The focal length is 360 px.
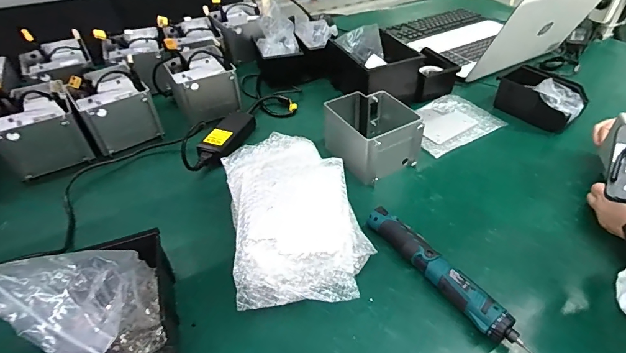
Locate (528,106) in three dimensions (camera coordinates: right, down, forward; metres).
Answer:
(0.485, -0.156, 0.787)

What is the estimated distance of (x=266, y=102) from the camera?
0.880 metres

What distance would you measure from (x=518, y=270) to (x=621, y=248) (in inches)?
6.40

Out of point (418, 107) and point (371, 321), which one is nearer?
point (371, 321)

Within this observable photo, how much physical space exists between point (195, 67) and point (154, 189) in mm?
328

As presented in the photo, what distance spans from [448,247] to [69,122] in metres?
0.696

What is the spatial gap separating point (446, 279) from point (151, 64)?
2.472 ft

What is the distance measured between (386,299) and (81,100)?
692 mm

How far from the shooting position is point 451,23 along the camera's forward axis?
46.34 inches

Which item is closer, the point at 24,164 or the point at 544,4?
the point at 24,164

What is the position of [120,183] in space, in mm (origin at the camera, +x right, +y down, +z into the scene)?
(-347, 14, 691)

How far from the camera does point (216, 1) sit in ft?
3.493

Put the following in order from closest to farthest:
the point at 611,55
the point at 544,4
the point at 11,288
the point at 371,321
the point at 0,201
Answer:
1. the point at 11,288
2. the point at 371,321
3. the point at 0,201
4. the point at 544,4
5. the point at 611,55

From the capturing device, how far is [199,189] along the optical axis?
0.661 meters

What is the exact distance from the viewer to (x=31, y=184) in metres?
0.702

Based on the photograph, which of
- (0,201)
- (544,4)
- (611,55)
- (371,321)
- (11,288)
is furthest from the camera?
(611,55)

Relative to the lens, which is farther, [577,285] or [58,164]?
[58,164]

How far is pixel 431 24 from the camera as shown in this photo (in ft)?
3.839

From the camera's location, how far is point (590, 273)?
1.662ft

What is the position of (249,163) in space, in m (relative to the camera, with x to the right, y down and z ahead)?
(-0.099, -0.020, 0.595)

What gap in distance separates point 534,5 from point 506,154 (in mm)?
322

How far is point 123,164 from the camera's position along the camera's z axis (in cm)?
72.7

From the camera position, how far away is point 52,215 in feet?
2.079
